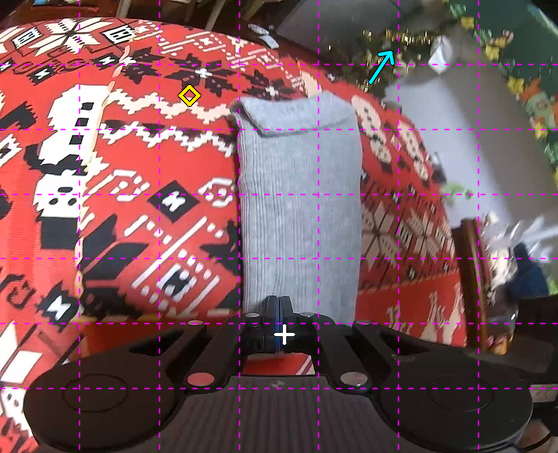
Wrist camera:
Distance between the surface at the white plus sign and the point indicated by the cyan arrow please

~1444 mm.

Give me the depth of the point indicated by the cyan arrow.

~965 mm.

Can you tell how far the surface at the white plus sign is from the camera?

~98 mm.

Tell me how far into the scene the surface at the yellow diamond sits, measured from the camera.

~199 mm.

